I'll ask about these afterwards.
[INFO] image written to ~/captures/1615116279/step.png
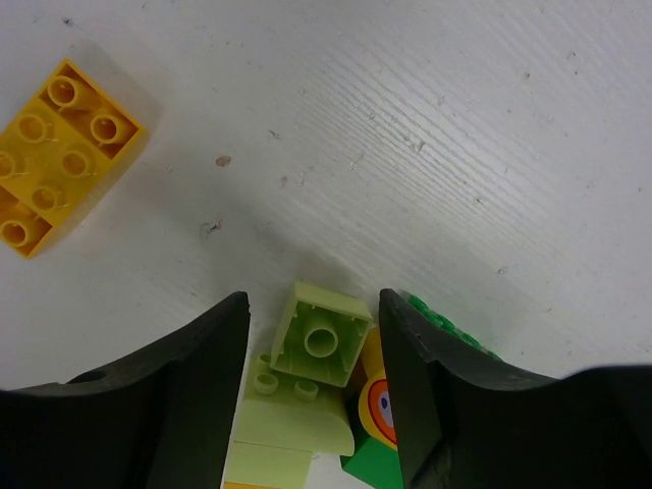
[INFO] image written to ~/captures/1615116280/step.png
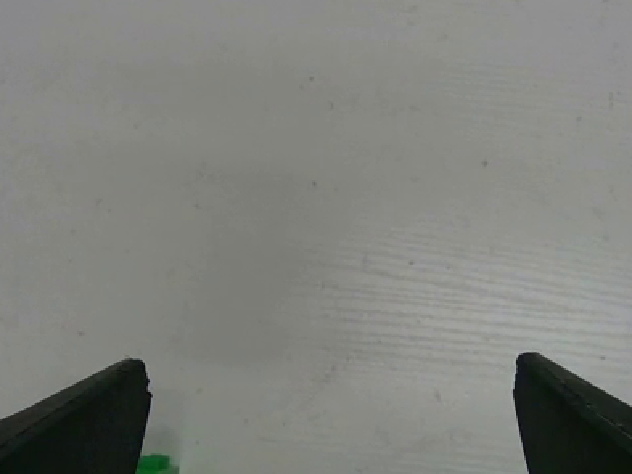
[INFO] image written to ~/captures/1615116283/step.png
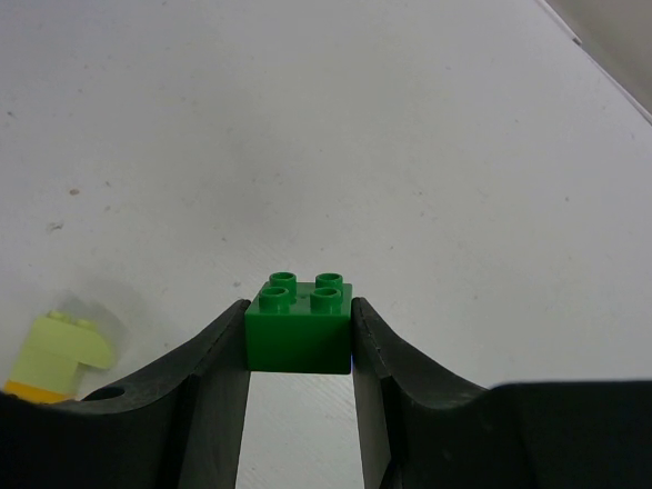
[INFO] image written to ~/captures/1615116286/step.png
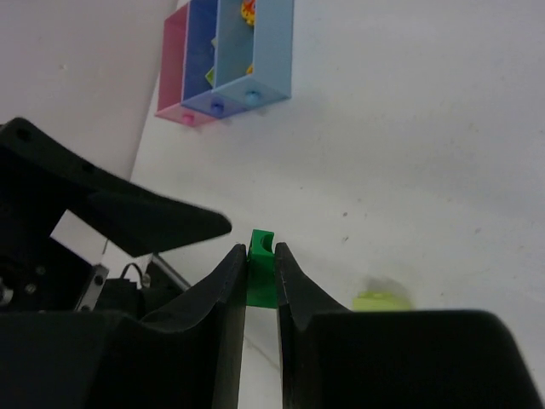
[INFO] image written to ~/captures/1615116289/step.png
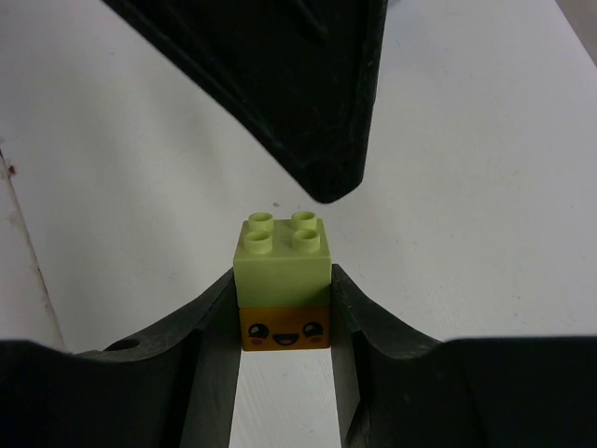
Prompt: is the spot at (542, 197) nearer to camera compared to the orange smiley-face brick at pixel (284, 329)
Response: no

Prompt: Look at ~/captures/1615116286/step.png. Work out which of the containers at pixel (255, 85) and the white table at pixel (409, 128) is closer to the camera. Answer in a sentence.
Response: The white table is the nearer one.

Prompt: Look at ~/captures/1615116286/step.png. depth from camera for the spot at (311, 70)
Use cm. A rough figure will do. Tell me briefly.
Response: Roughly 42 centimeters from the viewpoint.

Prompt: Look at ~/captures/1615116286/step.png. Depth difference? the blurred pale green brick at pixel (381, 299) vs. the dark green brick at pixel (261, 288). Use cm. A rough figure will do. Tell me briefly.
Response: Estimated 17 centimeters.

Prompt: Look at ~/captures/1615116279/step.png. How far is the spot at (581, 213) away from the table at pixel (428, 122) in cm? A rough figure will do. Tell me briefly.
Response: Estimated: 8 centimeters.

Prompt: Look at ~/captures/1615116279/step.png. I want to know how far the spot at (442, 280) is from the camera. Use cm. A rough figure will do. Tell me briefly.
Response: Maybe 18 centimeters.

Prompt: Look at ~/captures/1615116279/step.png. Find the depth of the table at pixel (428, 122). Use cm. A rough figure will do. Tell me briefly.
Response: Somewhere near 16 centimeters.

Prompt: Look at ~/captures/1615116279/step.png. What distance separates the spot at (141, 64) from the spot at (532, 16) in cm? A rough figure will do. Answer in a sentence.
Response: I'd say 15 centimeters.

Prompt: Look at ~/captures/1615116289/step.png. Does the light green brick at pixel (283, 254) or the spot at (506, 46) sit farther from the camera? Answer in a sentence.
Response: The spot at (506, 46) is farther.

